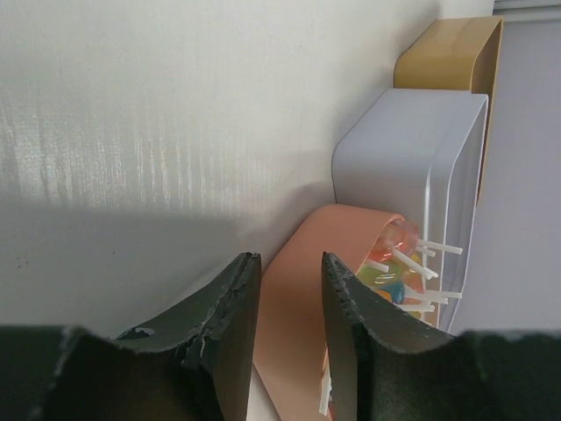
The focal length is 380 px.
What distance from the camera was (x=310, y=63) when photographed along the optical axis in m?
0.181

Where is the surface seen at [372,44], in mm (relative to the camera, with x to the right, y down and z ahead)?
(57, -103, 233)

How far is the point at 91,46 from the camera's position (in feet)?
0.319

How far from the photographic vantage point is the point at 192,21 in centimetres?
12.1

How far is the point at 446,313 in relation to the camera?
327 millimetres

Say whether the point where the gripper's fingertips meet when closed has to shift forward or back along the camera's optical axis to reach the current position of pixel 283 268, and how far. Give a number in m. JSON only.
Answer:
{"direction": "forward", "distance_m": 0.020}

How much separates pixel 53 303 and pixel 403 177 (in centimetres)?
16.2

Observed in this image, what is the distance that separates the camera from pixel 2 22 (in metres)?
0.082

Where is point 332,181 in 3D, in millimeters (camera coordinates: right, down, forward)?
(31, -17, 224)

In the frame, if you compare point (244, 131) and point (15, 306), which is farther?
point (244, 131)

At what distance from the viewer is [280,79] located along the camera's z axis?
0.539 feet

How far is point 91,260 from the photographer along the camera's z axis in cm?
10.8

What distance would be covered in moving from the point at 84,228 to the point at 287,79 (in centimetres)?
10.6

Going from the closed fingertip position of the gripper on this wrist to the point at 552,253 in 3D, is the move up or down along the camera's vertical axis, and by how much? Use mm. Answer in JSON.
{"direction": "down", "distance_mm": 52}

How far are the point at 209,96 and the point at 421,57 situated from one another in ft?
0.633

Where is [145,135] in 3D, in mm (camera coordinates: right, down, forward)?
(-40, -22, 115)

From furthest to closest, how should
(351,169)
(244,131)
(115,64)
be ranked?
(351,169), (244,131), (115,64)

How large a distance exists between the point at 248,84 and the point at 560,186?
2.110 feet

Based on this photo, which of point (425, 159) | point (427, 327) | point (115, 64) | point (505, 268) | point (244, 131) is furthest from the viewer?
point (505, 268)

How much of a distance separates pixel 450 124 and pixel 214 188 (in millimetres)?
143

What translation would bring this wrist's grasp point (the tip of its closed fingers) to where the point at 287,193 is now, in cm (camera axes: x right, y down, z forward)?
(0.0, -2.8, 3.7)

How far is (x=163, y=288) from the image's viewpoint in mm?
133

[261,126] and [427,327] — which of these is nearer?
[427,327]

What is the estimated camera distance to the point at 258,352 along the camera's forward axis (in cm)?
17.0

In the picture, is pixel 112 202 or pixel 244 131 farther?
pixel 244 131

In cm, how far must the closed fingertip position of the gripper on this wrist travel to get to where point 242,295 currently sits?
5.2

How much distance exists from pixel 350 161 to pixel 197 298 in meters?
0.140
